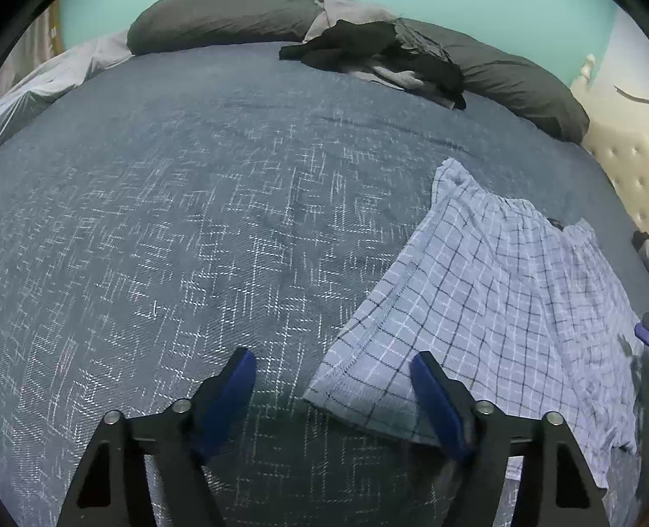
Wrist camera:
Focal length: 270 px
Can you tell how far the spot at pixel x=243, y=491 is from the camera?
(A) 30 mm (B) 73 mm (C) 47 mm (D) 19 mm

B

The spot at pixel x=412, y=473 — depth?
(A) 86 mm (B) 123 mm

A

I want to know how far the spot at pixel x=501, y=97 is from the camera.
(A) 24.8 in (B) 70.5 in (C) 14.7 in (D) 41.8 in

A

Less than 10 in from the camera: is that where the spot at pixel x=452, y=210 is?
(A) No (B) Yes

B

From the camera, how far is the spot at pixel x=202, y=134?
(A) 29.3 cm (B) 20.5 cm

B

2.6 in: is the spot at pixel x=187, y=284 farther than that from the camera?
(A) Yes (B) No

A

